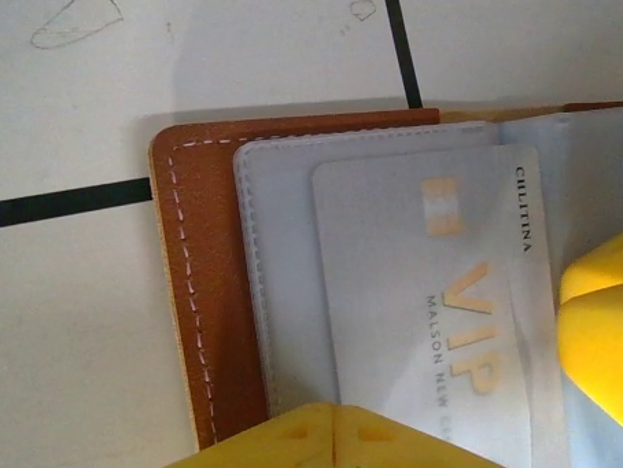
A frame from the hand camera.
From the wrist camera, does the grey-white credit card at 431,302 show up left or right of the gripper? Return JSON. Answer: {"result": "right"}
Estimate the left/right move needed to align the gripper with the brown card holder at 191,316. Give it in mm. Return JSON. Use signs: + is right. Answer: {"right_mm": -22}
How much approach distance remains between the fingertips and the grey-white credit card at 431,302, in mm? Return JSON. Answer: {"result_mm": 19}
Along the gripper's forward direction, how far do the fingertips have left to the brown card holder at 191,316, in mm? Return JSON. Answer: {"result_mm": 6}
